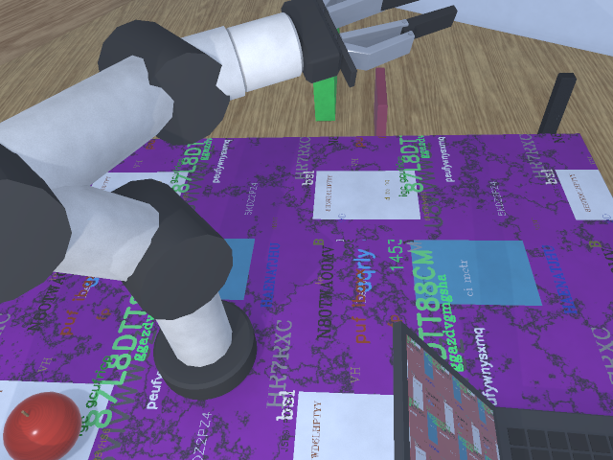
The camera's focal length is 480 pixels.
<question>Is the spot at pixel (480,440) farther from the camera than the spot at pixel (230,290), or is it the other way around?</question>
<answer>spot at pixel (230,290)</answer>
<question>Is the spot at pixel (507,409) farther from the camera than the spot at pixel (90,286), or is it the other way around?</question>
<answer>spot at pixel (90,286)</answer>
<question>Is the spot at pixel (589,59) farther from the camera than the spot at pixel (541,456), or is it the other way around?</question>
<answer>spot at pixel (589,59)</answer>
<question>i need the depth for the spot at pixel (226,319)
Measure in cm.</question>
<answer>52.6</answer>
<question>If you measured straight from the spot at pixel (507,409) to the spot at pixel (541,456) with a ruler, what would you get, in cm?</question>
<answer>5.0</answer>
